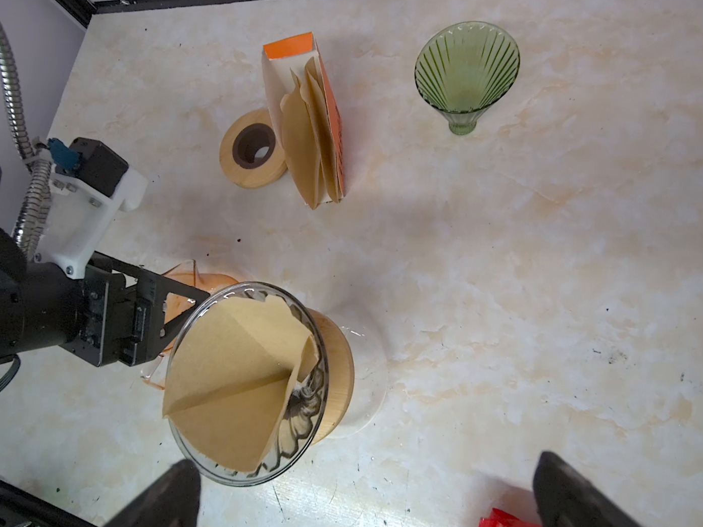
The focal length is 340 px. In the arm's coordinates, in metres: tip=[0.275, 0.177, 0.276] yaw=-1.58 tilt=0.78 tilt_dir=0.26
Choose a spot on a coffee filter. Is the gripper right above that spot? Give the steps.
Coffee filter: pixel (236, 379)
Spot straight below the gripper: (429, 407)
Error right in the picture ≈ -0.122 m
Error up in the picture ≈ 0.026 m
Picture right, in the arm's axes = (cos(yaw), sin(yaw)) = (cos(-1.58), sin(-1.58)) = (-0.009, -1.000)
Picture up, in the arm's axes = (-sin(yaw), cos(yaw)) = (1.000, -0.009)
Move = error right × picture right + error up × picture up = -0.122 × (-0.009, -1.000) + 0.026 × (1.000, -0.009) = (0.027, 0.122) m
New position = tip + move = (0.275, 0.177) + (0.027, 0.122) = (0.302, 0.299) m
Distance to move = √(0.027² + 0.122²) = 0.125 m
Lined up (within 0.02 m)? 0.125 ≥ 0.02, so no
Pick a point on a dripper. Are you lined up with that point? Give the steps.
Dripper: pixel (302, 412)
Spot straight below the gripper: (429, 407)
Error right in the picture ≈ -0.059 m
Error up in the picture ≈ 0.008 m
Picture right, in the arm's axes = (cos(yaw), sin(yaw)) = (cos(-1.58), sin(-1.58)) = (-0.009, -1.000)
Picture up, in the arm's axes = (-sin(yaw), cos(yaw)) = (1.000, -0.009)
Move = error right × picture right + error up × picture up = -0.059 × (-0.009, -1.000) + 0.008 × (1.000, -0.009) = (0.009, 0.059) m
New position = tip + move = (0.275, 0.177) + (0.009, 0.059) = (0.284, 0.236) m
Distance to move = √(0.009² + 0.059²) = 0.060 m
Lined up (within 0.02 m)? 0.060 ≥ 0.02, so no
